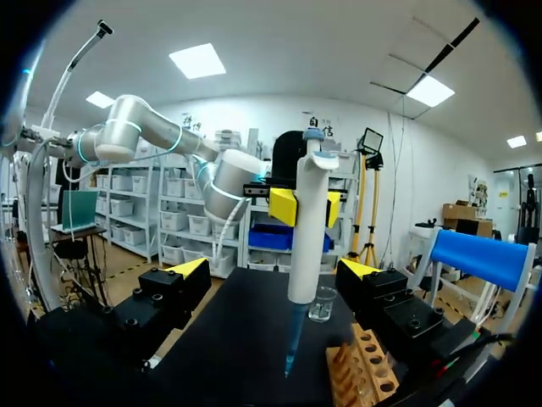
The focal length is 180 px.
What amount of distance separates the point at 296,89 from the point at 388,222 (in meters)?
2.35

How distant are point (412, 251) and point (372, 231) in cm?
120.5

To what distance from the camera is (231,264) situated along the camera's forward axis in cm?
202.1

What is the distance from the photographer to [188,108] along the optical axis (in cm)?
250.2

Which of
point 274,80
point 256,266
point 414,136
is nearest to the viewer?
point 256,266

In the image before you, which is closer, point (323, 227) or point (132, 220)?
point (323, 227)

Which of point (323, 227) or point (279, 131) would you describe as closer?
point (323, 227)

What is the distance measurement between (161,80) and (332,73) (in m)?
2.40

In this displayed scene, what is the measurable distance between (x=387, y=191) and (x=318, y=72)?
1884 mm

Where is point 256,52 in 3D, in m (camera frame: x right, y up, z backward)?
(-0.205, 1.620, -1.482)

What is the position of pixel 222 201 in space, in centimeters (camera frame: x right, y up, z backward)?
(-11.0, -0.6, -36.6)

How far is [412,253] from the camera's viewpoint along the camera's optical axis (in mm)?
2131

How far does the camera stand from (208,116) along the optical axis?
2470 millimetres

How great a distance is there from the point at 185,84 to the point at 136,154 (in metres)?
1.28

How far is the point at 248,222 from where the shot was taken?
73.50 inches

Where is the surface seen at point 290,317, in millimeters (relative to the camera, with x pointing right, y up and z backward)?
(40, -312, -395)

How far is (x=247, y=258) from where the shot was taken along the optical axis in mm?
1883

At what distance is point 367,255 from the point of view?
1.84 metres

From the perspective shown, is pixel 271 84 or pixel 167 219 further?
pixel 271 84

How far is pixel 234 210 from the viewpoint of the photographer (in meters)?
0.35

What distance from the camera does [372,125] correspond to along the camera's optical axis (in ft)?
7.47

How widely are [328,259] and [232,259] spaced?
1230 mm

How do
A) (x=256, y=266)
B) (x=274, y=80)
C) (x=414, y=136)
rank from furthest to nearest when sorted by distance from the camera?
(x=414, y=136), (x=274, y=80), (x=256, y=266)
